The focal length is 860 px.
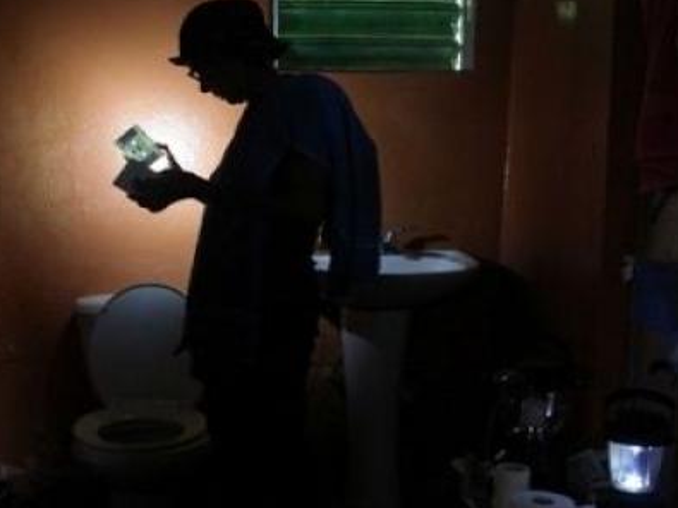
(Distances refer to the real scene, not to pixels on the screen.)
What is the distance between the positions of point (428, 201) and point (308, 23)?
662 mm

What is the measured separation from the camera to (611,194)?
2064 mm

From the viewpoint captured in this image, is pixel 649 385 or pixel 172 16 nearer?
pixel 649 385

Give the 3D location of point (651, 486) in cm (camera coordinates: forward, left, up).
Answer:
(157, -55, -41)

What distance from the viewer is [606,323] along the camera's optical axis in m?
2.10

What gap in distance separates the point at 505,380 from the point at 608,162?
1.85ft

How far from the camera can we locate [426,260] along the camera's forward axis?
95.8 inches

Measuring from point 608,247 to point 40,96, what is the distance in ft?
5.44

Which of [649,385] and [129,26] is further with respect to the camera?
[129,26]

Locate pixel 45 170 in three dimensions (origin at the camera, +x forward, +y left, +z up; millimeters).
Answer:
(2550, 897, 255)

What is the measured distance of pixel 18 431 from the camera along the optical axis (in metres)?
2.63

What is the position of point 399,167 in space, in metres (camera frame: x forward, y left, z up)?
(2.70, -0.18, 0.27)

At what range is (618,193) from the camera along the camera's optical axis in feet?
6.77

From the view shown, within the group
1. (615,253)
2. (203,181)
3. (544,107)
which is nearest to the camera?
(203,181)

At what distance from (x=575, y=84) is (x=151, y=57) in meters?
1.21

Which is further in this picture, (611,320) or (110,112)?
(110,112)

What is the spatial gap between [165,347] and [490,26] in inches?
54.5

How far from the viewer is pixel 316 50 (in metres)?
2.62

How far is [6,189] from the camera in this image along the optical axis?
254cm

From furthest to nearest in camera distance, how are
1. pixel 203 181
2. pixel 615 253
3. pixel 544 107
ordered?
pixel 544 107 > pixel 615 253 > pixel 203 181

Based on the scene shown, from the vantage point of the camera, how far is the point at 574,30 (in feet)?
7.43

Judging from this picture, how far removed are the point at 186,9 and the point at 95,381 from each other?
3.74 feet

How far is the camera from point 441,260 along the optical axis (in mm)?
2443
